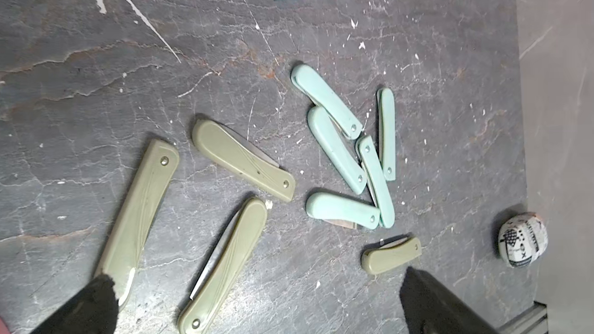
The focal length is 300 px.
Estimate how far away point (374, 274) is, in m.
0.319
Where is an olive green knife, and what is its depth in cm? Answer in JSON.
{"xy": [231, 253], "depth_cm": 22.0}
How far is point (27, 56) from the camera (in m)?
0.169
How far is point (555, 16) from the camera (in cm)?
60.7
